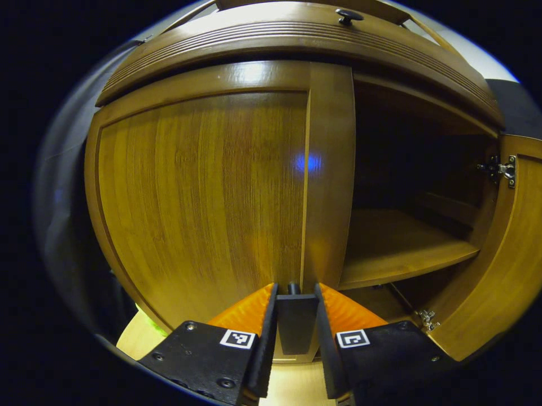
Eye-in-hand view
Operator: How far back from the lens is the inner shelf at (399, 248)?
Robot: 189 millimetres
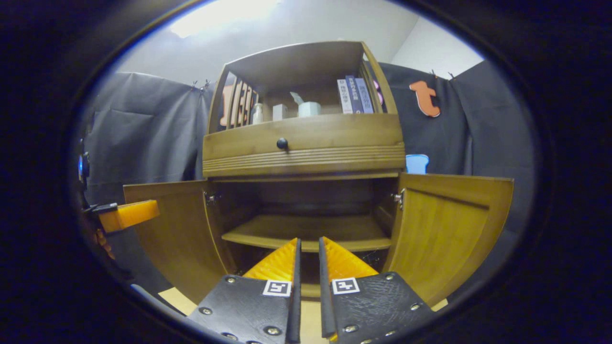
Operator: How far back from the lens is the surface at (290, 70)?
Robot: 551 millimetres
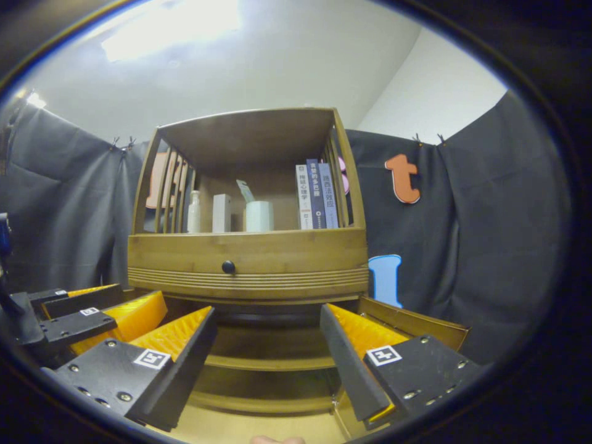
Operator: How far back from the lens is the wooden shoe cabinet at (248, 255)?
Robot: 363 millimetres
